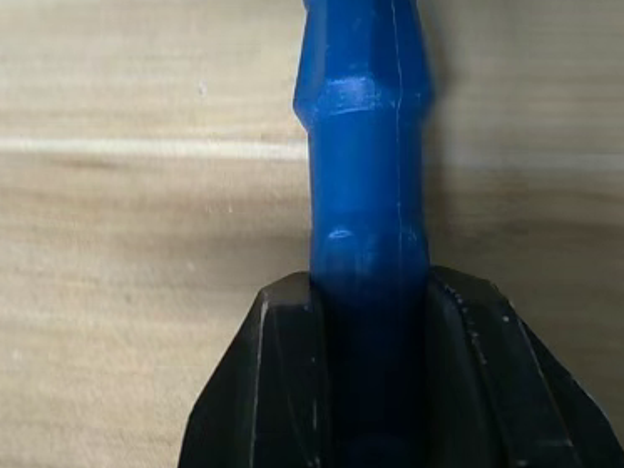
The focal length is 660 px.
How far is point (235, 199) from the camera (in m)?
0.123
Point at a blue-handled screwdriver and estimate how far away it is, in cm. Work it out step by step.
Location: (363, 183)
Edges: (310, 267), (427, 267)
Size in pixels = 427 - 310 = 117 px
Actual size ≈ 1.7 cm
Distance = focal length × actual size / size in pixels = 660 × 1.7 / 117 = 9.6 cm
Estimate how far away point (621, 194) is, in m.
0.113
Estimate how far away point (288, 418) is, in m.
0.067
